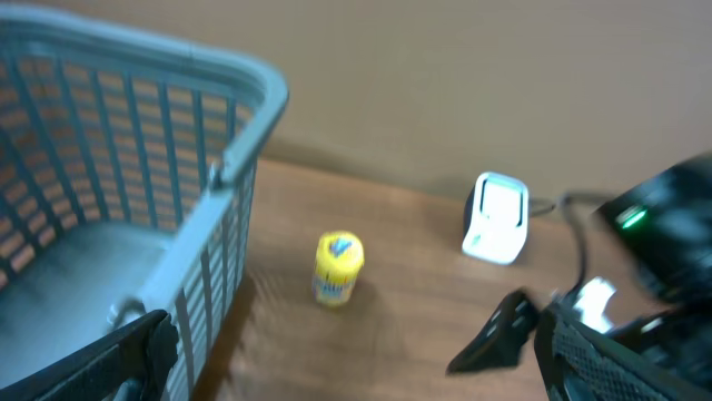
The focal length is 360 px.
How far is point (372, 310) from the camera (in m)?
0.48
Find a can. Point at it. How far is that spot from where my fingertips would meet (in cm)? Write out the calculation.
Where the fingertips would meet: pixel (352, 329), depth ≈ 9.5 cm
Can: pixel (339, 250), depth ≈ 43.0 cm
Forward = object depth - fingertip depth = 43.0 - 9.5 = 33.5 cm
Right of the fingertips ≈ -1.9 cm
Down from the fingertips ≈ 2.4 cm
Straight-line distance = √(forward² + right² + down²) = √(33.5² + (-1.9)² + 2.4²) = 33.6 cm
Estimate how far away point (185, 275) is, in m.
0.17
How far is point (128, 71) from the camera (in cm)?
34.5
